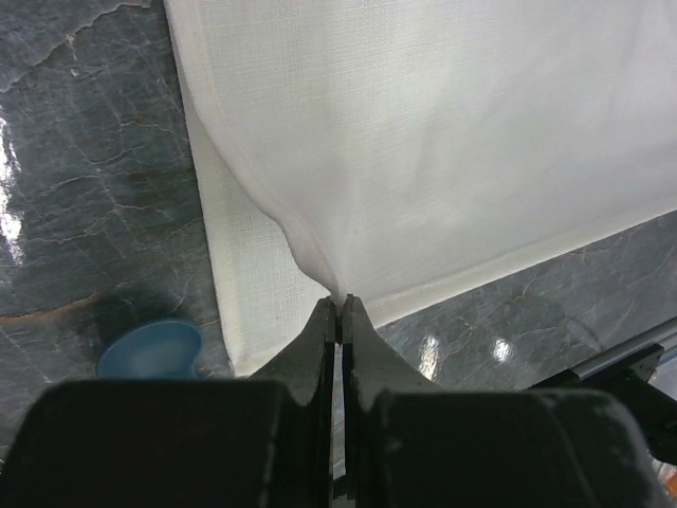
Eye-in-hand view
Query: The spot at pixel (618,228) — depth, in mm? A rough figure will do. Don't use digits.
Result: three hundred forty-three millimetres
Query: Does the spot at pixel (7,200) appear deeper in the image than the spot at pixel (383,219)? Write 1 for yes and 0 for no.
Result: 0
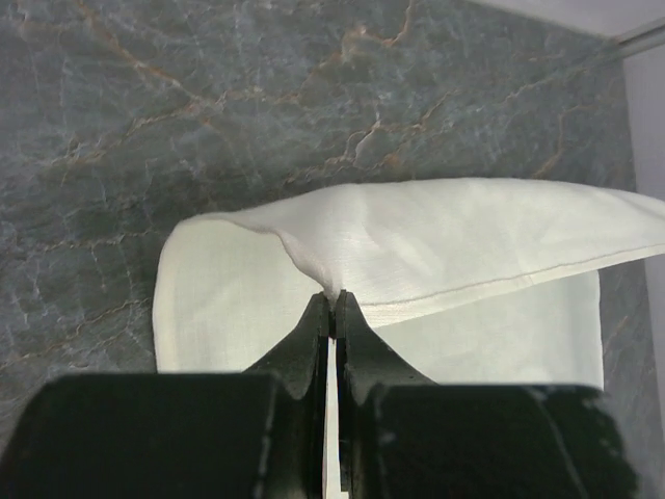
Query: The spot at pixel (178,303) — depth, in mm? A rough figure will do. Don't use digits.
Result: two hundred six millimetres
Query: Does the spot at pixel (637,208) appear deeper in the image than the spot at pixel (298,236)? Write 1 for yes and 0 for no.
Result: 1
